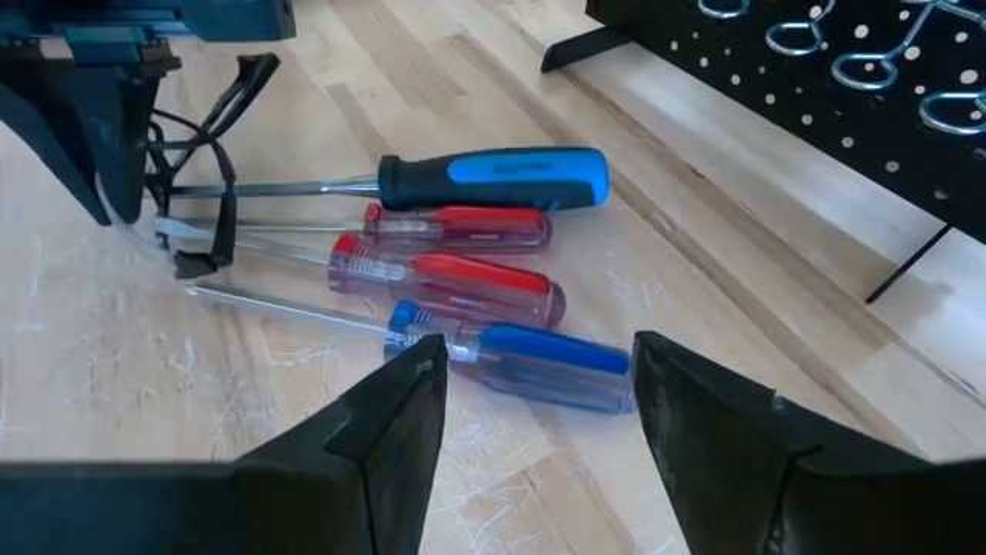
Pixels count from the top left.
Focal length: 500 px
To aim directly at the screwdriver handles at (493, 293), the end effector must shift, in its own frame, down.
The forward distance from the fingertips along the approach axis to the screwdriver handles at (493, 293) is 0.106 meters.
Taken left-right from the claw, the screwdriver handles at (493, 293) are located 0.009 meters to the left.
